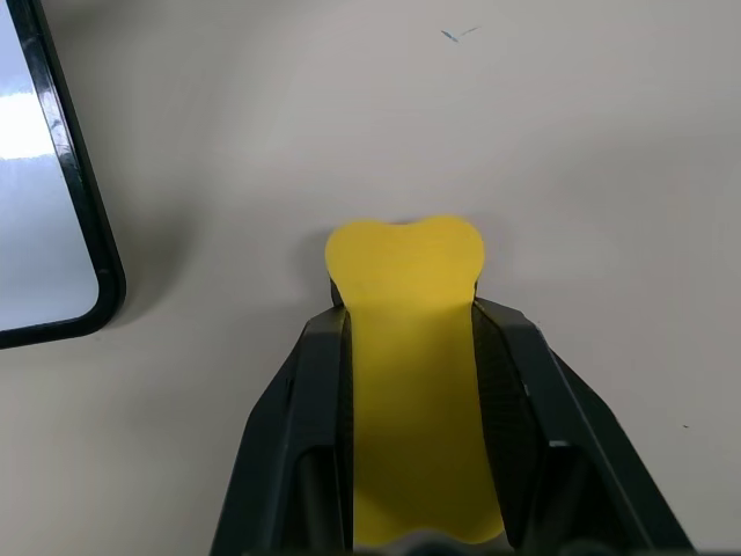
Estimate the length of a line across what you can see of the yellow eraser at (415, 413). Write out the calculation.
True span ≈ 6.0 cm
Edges: (402, 224), (424, 528)
Apparent span = √((424 − 402)² + (528 − 224)²) = 305 px
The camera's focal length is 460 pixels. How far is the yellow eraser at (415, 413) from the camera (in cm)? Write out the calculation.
Depth = focal length × true span / apparent span = 460 × 6.0 / 305 = 9.0 cm
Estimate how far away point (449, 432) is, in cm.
8.6
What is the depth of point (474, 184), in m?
0.125
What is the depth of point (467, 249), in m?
0.099
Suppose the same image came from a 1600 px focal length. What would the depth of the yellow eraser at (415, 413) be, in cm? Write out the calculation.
Depth = focal length × true span / apparent span = 1600 × 6.0 / 305 = 31.5 cm
